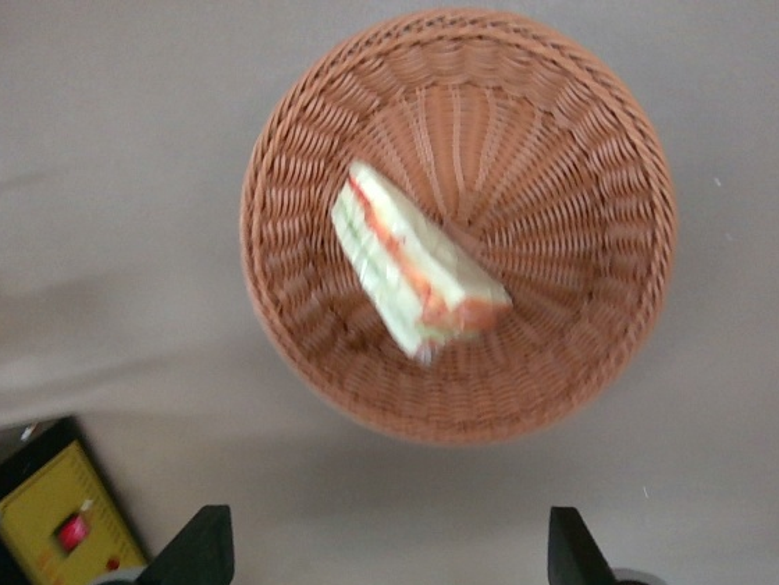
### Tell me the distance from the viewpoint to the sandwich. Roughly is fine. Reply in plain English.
Depth: 31 cm.

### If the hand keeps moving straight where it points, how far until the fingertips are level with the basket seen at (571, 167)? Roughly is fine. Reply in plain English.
24 cm.

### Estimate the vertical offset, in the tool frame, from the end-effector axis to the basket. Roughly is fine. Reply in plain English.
Looks like 14 cm up.

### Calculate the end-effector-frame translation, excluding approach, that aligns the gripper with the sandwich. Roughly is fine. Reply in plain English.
Jog 0 cm right and 6 cm up.

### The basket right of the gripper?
Yep

